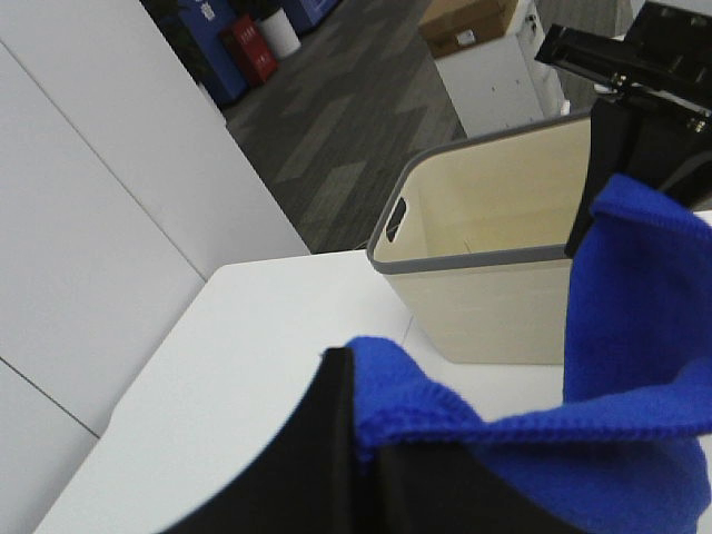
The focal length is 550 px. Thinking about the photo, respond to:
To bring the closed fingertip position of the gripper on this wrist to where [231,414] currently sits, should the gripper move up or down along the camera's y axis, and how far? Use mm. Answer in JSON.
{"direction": "down", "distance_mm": 253}

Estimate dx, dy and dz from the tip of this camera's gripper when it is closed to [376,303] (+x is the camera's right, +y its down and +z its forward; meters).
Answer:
(0.039, 0.073, 0.831)

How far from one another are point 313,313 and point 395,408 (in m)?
0.94

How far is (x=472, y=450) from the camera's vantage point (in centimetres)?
8.5

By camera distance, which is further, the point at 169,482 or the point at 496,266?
the point at 169,482

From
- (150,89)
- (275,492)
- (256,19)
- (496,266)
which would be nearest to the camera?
(275,492)

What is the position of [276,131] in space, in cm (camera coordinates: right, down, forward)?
(-57.5, -82.1, 406.7)

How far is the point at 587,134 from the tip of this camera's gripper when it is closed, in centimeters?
67.2

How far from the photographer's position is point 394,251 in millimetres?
747

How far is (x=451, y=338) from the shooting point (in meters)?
0.73

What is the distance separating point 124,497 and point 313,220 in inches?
78.88

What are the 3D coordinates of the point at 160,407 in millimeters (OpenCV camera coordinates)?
(-356, 304, 1019)

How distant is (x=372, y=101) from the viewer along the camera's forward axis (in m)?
3.63

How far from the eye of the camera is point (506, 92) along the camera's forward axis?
7.365 feet

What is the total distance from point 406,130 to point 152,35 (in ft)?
6.48

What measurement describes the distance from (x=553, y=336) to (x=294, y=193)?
2.61 m

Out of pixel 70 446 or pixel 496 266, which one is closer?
pixel 496 266

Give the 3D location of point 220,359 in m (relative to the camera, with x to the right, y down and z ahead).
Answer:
(-0.253, 0.222, 1.044)

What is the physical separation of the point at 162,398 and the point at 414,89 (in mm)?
2810

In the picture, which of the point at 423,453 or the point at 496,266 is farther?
the point at 496,266

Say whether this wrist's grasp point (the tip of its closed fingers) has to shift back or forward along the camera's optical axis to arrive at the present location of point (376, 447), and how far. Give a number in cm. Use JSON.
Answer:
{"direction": "back", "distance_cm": 4.0}

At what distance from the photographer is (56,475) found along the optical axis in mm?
989

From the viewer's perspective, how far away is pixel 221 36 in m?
4.78

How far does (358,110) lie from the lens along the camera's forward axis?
3.63 meters

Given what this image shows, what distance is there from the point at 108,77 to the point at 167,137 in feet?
0.58

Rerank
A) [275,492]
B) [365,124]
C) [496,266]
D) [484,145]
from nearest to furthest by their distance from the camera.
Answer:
[275,492] < [496,266] < [484,145] < [365,124]

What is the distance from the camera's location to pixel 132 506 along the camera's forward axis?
0.86m
